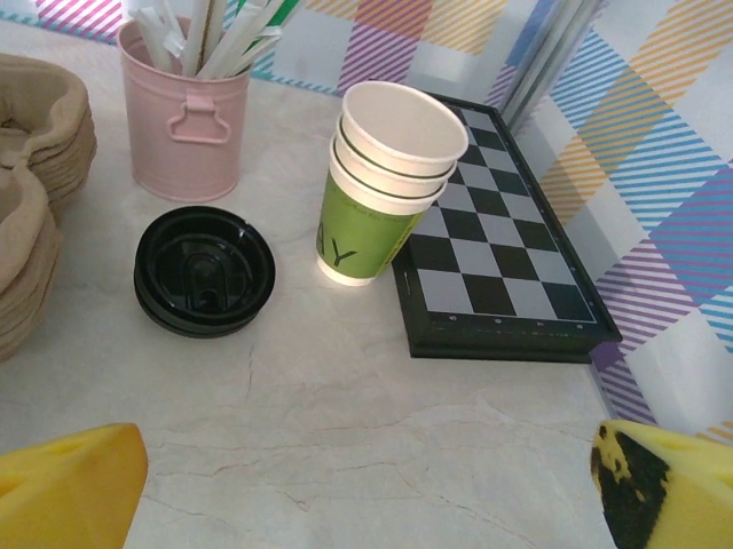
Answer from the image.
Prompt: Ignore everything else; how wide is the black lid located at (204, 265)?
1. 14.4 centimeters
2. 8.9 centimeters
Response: 2. 8.9 centimeters

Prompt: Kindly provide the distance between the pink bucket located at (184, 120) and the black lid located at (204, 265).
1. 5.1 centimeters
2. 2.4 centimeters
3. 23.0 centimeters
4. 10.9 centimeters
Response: 4. 10.9 centimeters

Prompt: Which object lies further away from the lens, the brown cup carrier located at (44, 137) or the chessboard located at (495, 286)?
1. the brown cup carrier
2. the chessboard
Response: 2. the chessboard

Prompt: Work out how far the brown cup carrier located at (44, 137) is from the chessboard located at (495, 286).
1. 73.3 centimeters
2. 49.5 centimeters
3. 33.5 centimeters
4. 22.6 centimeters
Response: 3. 33.5 centimeters

